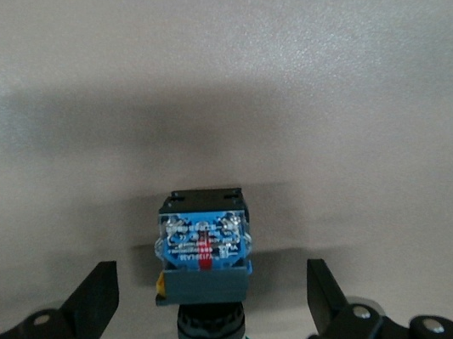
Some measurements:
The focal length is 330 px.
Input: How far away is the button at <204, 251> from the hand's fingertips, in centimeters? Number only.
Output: 4.5
